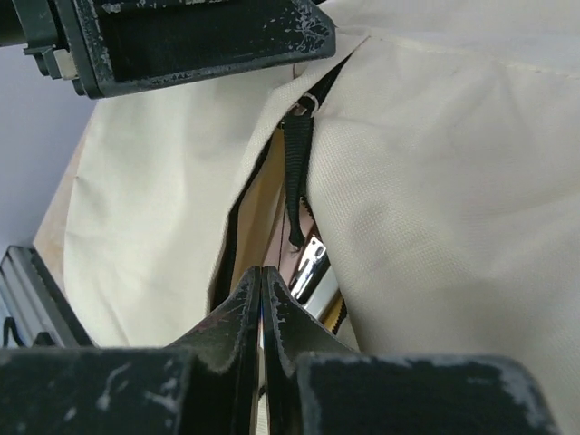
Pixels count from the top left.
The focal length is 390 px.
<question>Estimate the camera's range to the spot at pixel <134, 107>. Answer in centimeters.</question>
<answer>Maybe 28.0 centimeters.</answer>
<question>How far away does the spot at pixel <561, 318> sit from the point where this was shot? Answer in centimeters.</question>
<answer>The spot at pixel <561, 318> sits about 12.4 centimeters away.</answer>
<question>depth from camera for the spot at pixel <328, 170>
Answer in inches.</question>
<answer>It's roughly 5.4 inches from the lens.</answer>
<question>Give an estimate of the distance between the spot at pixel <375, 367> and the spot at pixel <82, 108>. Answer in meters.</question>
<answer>Approximately 0.701 meters.</answer>
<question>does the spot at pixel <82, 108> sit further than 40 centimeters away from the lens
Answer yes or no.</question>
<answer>yes</answer>
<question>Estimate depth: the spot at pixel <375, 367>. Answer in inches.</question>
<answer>The depth is 1.3 inches.</answer>
